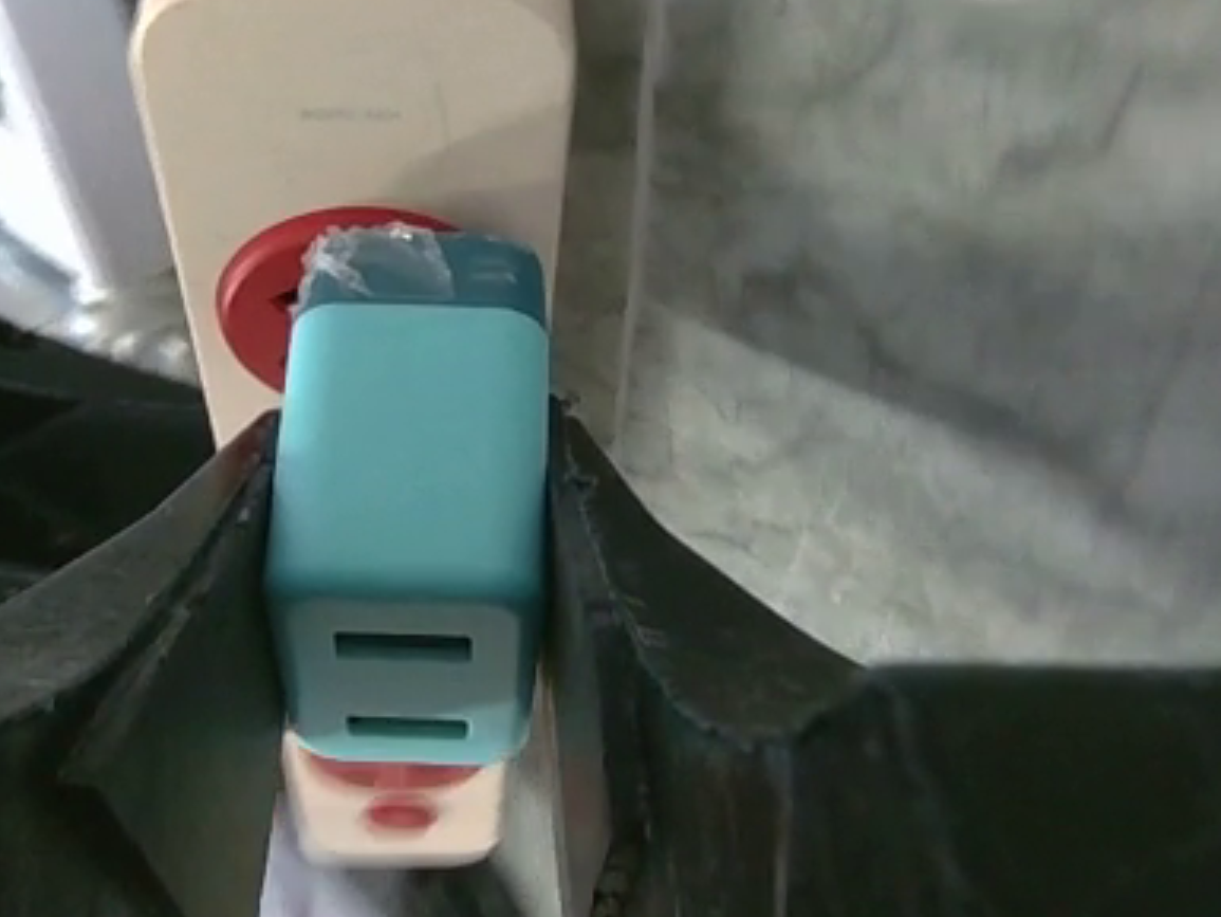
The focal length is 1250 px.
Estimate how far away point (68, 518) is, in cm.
24.1
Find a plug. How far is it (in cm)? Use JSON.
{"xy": [407, 448], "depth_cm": 12.0}
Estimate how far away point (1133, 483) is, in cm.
11.9
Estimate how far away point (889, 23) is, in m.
0.117
